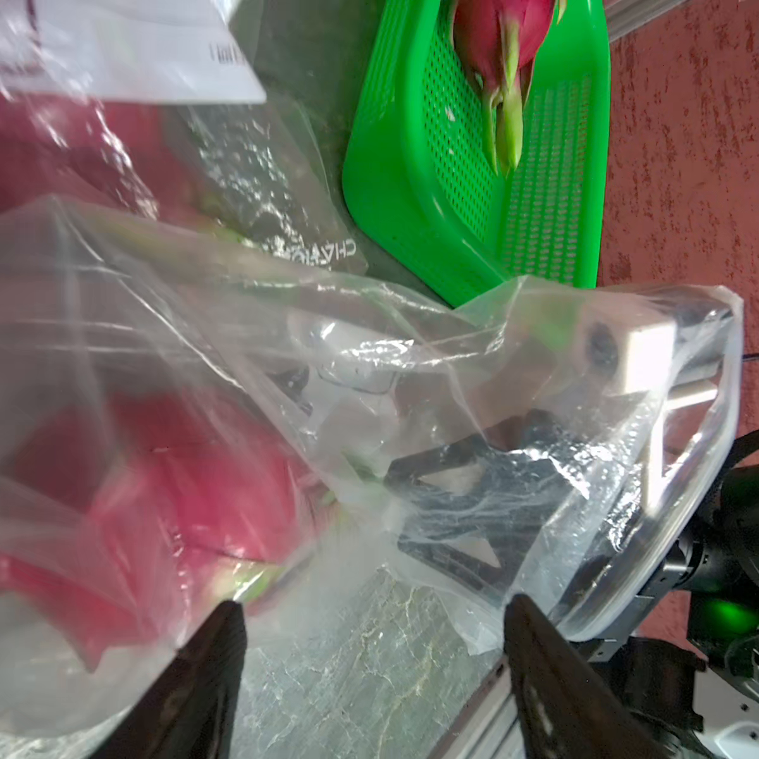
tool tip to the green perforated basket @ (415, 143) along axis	18 centimeters
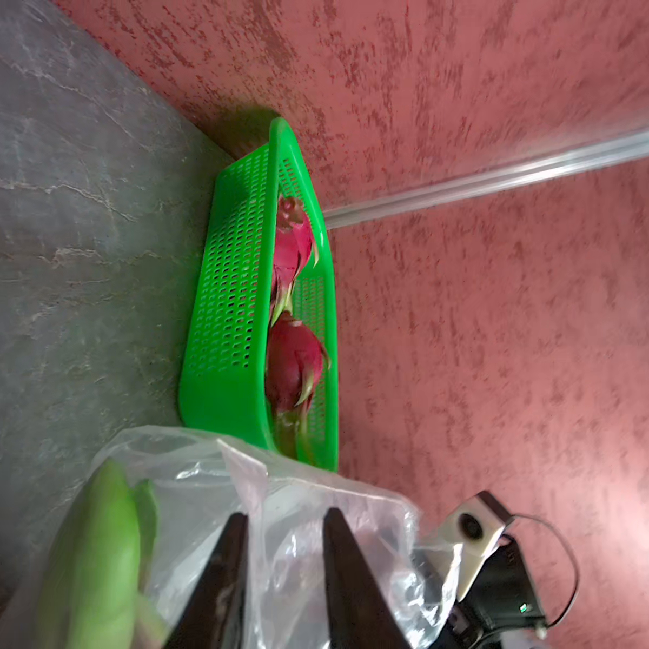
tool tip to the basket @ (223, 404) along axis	17 centimeters
